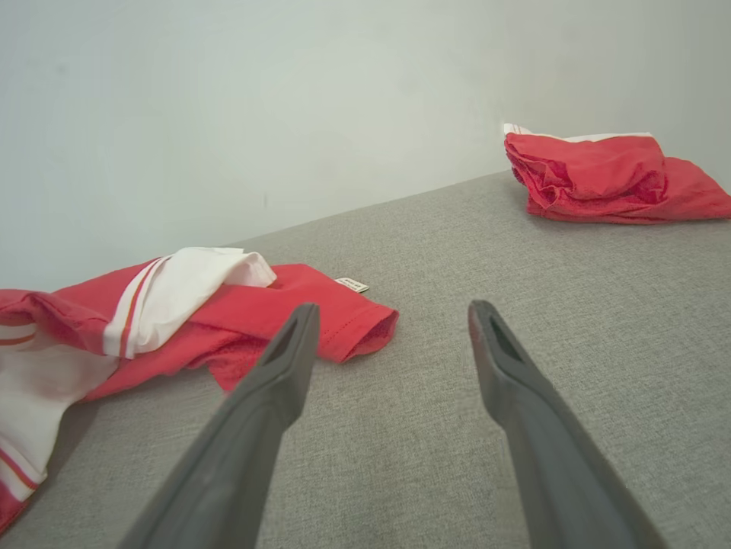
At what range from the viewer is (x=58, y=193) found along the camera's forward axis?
0.626m

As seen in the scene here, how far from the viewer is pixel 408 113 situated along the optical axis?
59.3 centimetres

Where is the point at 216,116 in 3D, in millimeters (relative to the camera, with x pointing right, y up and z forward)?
(-217, 232, 588)

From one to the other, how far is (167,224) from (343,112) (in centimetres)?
34.3

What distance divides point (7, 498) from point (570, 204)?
1.315 ft

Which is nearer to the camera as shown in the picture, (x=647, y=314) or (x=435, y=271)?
(x=647, y=314)

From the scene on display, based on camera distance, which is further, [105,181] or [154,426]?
[105,181]

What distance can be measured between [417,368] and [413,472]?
0.199 feet

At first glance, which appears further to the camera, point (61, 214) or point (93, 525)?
point (61, 214)

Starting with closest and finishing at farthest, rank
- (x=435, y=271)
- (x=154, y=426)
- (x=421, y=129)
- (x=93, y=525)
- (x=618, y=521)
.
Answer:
1. (x=618, y=521)
2. (x=93, y=525)
3. (x=154, y=426)
4. (x=435, y=271)
5. (x=421, y=129)

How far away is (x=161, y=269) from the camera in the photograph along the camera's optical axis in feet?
1.014

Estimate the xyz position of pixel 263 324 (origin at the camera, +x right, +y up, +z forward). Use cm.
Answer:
(-6.1, -3.0, 23.0)

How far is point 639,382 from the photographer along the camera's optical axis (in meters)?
0.168

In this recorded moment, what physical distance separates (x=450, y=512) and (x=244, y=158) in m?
0.590

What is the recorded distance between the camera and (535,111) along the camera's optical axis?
0.595m

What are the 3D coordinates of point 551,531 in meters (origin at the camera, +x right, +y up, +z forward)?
(0.030, -0.041, 0.053)

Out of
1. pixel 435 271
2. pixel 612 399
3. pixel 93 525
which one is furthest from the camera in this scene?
pixel 435 271

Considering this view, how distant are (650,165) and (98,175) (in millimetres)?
722

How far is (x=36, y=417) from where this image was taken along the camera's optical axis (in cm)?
22.1

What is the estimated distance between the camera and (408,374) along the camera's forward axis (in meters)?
0.210

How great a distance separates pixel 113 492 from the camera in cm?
19.8

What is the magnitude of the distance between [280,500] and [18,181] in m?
0.708

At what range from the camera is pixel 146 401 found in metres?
0.246
